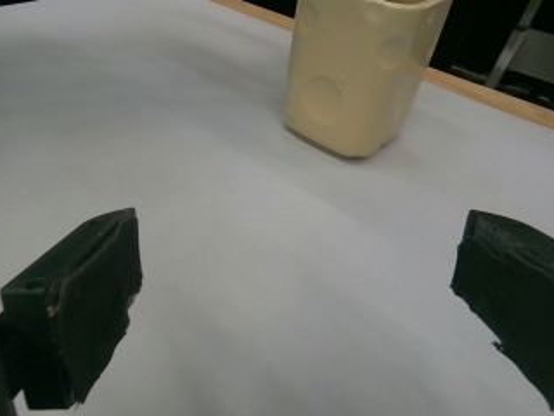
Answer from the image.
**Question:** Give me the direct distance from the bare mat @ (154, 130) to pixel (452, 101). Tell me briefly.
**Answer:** 0.286m or so.

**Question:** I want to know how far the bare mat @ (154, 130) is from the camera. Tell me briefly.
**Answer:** Its depth is about 0.288m.

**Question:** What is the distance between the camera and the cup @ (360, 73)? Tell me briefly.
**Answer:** Approximately 0.236m.

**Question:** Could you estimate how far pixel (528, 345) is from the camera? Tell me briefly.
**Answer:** I'd say 0.072m.

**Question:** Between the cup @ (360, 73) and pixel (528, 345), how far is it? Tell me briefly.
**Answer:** Roughly 0.197m.

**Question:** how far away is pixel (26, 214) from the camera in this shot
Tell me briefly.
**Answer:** Depth: 0.213m.

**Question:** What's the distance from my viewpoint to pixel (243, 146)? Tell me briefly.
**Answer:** About 0.285m from the camera.

